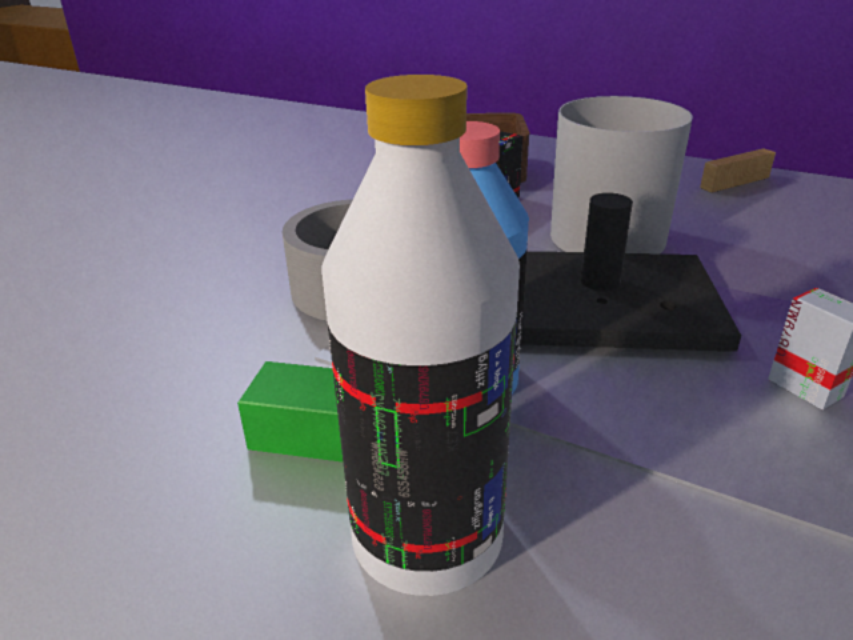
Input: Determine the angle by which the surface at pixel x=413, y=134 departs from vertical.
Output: 0 degrees
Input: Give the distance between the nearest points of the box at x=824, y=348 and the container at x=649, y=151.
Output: 0.14 m
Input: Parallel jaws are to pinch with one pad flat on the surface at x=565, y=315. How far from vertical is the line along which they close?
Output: 0 degrees
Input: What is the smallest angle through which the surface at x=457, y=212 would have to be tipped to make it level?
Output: 62 degrees
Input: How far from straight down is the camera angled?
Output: 58 degrees
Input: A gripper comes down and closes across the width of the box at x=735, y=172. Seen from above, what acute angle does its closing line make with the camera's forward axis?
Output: 28 degrees
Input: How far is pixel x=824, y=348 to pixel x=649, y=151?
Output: 0.18 m
